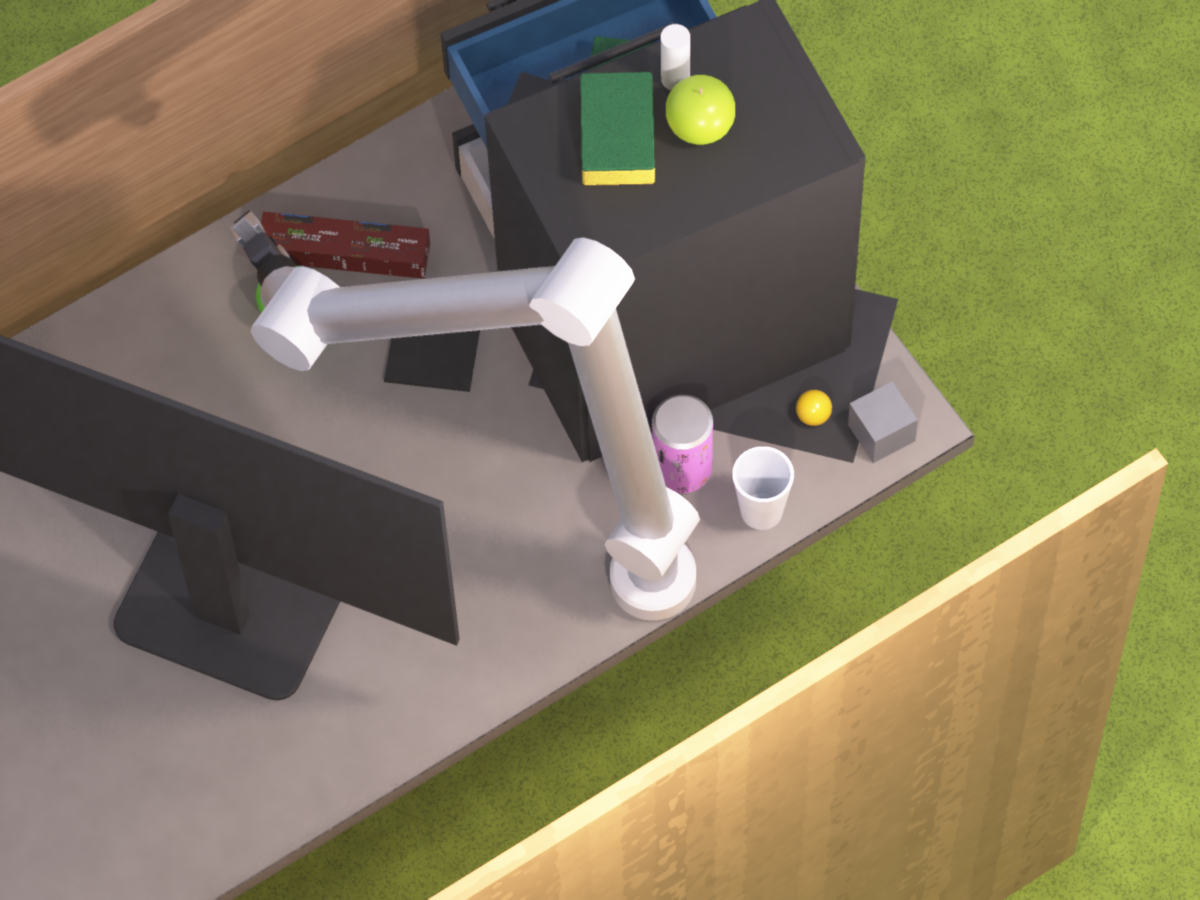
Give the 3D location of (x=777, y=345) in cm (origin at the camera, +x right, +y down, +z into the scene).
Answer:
(19.6, -11.5, 468.2)

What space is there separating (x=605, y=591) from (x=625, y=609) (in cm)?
3.5

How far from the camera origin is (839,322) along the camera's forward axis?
4.704 metres

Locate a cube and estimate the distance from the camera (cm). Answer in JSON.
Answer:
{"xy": [882, 422], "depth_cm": 467.8}

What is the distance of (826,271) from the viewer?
180.17 inches

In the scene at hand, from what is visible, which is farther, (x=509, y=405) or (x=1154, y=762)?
(x=1154, y=762)

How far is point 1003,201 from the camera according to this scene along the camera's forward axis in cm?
569.4

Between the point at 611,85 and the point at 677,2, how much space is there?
351 mm

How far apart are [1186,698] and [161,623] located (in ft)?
4.707

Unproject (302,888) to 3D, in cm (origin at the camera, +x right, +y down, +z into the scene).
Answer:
(-37.0, 54.6, 529.0)

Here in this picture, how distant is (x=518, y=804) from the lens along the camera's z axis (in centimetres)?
533.4

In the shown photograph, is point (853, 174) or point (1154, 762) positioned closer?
point (853, 174)

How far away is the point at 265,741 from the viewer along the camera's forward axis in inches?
180.58

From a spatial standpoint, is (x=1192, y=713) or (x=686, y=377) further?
(x=1192, y=713)

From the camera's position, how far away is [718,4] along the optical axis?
19.144 ft

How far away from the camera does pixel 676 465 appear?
463.7 cm

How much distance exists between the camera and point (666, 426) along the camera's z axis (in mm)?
4606

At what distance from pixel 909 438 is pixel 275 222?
2.495 ft

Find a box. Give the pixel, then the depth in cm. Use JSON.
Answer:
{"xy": [350, 244], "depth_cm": 480.6}
